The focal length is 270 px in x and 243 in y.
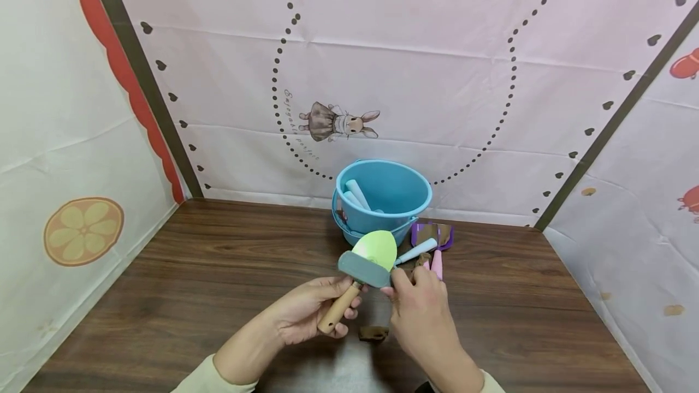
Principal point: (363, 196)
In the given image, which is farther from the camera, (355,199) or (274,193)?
(274,193)

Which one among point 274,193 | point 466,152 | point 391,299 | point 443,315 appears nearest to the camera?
point 443,315

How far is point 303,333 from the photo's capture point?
14.11 inches

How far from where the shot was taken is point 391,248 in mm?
433

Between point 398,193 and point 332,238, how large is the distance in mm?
204

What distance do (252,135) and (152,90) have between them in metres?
0.197

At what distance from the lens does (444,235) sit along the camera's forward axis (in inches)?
26.34

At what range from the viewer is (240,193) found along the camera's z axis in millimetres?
707

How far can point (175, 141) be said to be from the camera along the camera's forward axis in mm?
601

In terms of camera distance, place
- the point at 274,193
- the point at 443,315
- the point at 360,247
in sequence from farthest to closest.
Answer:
1. the point at 274,193
2. the point at 360,247
3. the point at 443,315

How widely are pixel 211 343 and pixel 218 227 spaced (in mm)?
293

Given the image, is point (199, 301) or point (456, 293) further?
point (456, 293)

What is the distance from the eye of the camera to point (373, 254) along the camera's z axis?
1.384 feet

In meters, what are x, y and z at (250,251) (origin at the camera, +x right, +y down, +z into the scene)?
(-0.258, 0.139, 0.607)

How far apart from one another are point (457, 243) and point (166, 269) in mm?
668

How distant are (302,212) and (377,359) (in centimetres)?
41.2

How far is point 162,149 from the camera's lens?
58.1cm

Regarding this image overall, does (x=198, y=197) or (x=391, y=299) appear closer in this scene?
(x=391, y=299)

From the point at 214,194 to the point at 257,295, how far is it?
353mm

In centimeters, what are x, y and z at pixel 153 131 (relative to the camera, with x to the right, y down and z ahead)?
(-43.4, -14.9, 54.9)

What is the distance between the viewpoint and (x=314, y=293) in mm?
366

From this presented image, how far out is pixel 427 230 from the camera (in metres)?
0.674

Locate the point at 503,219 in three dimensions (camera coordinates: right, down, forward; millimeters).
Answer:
(395, 72, 750)
